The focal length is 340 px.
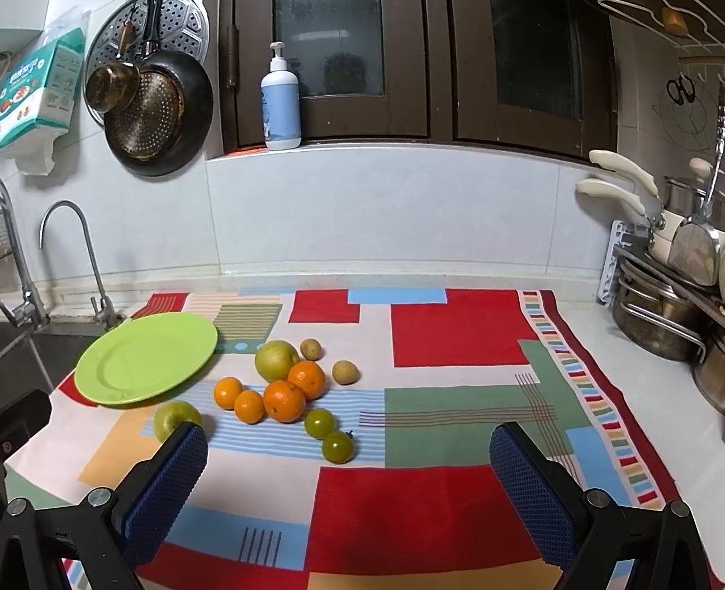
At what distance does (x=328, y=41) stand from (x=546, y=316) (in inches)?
23.62

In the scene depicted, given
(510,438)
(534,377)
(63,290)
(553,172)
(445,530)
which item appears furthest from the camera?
(63,290)

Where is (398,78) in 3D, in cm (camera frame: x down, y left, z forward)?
(-37.3, -6.5, 50.8)

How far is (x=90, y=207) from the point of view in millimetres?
532

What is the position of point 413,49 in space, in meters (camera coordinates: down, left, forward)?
(-0.426, -0.092, 0.482)

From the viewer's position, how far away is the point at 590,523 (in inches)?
2.08

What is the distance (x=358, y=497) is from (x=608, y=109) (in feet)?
2.56

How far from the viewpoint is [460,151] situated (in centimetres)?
49.7

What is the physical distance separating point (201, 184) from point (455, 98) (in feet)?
1.52

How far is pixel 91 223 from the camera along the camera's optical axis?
0.55 meters

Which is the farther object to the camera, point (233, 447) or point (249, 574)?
point (233, 447)

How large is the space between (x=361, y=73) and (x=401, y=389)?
514mm

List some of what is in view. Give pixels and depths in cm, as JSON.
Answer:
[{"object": "patchwork cloth", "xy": [455, 328], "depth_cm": 47.9}, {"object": "round green plate", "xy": [120, 378], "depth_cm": 36.3}]

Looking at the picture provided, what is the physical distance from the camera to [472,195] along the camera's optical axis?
0.52 meters

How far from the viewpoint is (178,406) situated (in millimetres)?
274

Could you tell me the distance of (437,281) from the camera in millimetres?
567

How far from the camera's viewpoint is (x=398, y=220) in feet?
1.80

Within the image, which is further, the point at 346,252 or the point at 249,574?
the point at 346,252
